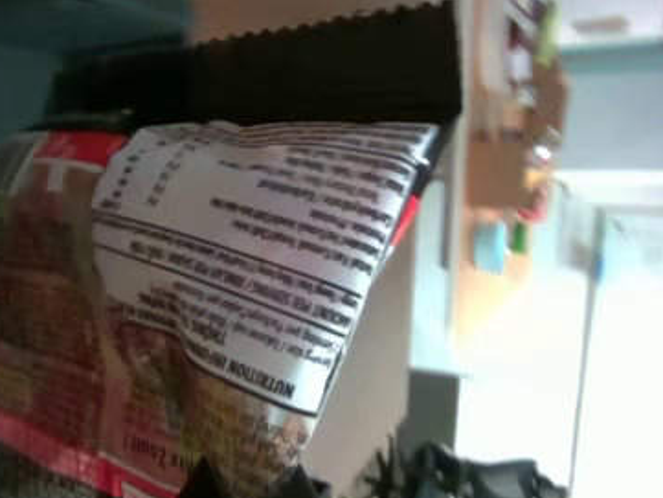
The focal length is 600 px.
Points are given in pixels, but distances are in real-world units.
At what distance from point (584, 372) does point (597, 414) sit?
192 millimetres

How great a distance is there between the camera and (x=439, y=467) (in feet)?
9.56

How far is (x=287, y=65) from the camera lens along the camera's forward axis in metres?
0.12

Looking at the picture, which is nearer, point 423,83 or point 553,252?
point 423,83

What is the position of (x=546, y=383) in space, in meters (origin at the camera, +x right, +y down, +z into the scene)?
(0.985, 0.628, 2.927)

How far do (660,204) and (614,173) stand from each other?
24.1cm

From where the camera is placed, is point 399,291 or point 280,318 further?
point 399,291

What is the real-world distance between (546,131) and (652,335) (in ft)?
6.12

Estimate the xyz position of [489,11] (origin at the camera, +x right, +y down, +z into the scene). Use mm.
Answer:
(273, -418, 1118)

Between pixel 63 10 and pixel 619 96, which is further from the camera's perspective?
pixel 619 96

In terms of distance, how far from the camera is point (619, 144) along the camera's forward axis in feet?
8.76

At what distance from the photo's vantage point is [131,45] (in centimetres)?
26.9

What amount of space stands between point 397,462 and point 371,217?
9.985ft

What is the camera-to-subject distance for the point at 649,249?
107.48 inches

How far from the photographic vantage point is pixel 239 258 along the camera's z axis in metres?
0.09

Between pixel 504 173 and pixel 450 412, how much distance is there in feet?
6.89

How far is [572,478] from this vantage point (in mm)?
2881

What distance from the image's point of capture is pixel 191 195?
10.0cm

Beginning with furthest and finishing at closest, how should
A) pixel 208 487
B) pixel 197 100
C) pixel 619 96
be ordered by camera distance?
pixel 619 96 → pixel 197 100 → pixel 208 487

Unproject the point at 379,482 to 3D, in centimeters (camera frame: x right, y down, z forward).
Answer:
(22.4, 113.5, 292.3)

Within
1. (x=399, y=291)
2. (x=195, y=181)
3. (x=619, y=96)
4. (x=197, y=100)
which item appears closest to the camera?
(x=195, y=181)

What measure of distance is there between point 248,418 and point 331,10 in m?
0.56

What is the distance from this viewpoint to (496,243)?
1336 millimetres
